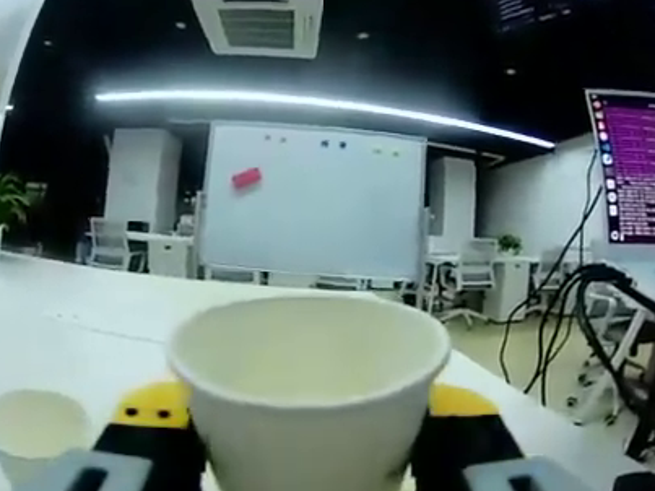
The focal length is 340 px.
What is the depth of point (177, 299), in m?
0.796
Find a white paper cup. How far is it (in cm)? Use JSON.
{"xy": [60, 430], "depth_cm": 12.2}
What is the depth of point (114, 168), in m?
5.474
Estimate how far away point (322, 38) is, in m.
2.810
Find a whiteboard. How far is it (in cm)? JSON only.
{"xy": [335, 204], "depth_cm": 134.8}
